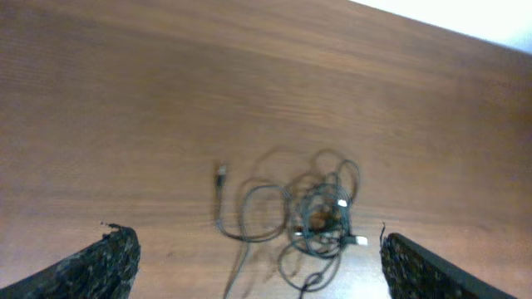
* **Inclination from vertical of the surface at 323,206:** 86°
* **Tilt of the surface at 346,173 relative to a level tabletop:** 0°
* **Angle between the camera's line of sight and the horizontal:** 71°
